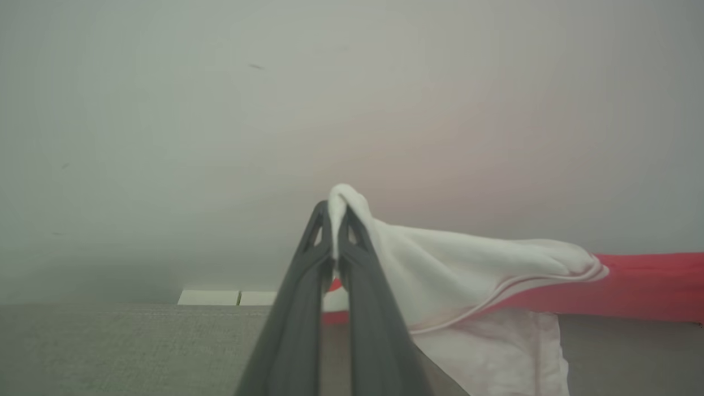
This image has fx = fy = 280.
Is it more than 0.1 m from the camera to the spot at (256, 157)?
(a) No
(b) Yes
(b) Yes
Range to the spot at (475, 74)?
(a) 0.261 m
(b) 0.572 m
(a) 0.261 m
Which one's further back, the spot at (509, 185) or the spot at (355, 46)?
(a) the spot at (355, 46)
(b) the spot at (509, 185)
(b) the spot at (509, 185)
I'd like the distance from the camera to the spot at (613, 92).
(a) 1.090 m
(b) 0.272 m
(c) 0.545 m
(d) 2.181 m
(b) 0.272 m
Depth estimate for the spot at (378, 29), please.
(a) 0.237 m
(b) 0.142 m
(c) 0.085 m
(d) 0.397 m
(a) 0.237 m
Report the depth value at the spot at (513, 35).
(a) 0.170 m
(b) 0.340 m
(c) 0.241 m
(c) 0.241 m
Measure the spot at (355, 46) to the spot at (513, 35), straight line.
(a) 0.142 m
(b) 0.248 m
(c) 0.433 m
(a) 0.142 m
